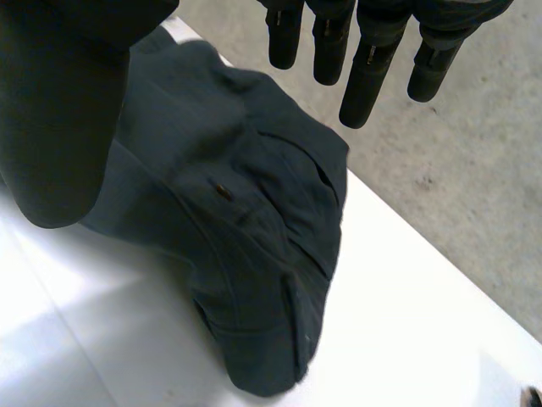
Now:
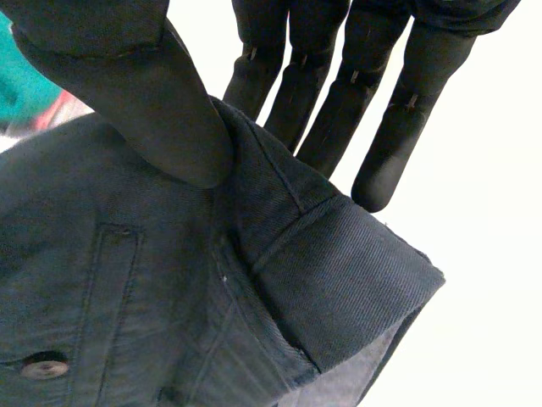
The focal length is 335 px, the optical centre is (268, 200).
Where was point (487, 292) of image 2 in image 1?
out of view
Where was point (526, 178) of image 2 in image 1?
out of view
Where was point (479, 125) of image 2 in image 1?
out of view
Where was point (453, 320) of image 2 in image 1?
out of view
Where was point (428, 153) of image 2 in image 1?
out of view
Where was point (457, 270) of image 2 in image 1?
out of view
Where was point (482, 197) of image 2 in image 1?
out of view
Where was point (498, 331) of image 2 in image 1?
out of view
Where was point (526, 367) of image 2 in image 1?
out of view
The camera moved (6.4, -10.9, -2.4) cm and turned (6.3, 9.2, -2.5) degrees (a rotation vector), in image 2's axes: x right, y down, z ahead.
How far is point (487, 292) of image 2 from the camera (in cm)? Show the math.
Same point in image 1: out of view, so can't triangulate
Estimated depth ≈ 51.9 cm
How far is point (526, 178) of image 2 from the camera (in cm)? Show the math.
Same point in image 1: out of view, so can't triangulate
Estimated depth ≈ 49.3 cm
